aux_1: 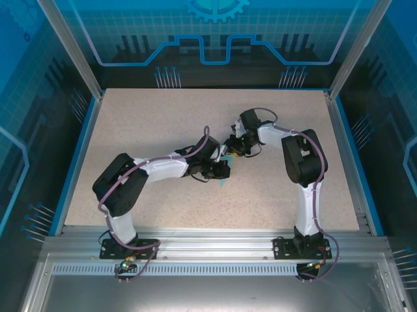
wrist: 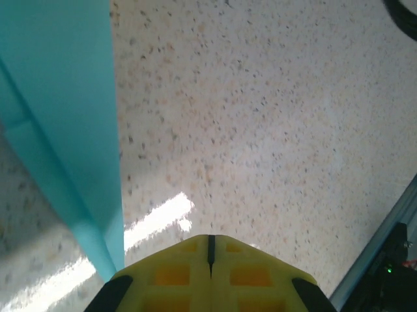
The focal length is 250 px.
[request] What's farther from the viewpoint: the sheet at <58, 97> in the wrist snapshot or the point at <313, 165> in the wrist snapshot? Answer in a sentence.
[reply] Of the sheet at <58, 97> in the wrist snapshot and the point at <313, 165> in the wrist snapshot, the camera is farther from the point at <313, 165> in the wrist snapshot.
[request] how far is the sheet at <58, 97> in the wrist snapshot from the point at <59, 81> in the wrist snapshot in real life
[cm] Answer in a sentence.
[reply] Measured in 3D, the distance from the point at <59, 81> in the wrist snapshot to the sheet at <58, 97> in the wrist snapshot is 0.7 cm.
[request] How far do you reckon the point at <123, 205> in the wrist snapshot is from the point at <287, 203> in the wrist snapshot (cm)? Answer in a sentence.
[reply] The segment joining the point at <123, 205> in the wrist snapshot and the point at <287, 203> in the wrist snapshot has a length of 13.5 cm.
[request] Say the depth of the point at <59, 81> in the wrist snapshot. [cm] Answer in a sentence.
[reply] The estimated depth of the point at <59, 81> in the wrist snapshot from the camera is 10.1 cm.
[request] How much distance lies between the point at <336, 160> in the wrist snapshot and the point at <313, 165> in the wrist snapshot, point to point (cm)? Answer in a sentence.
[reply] Taking depth into account, the point at <336, 160> in the wrist snapshot and the point at <313, 165> in the wrist snapshot are 4.4 cm apart.
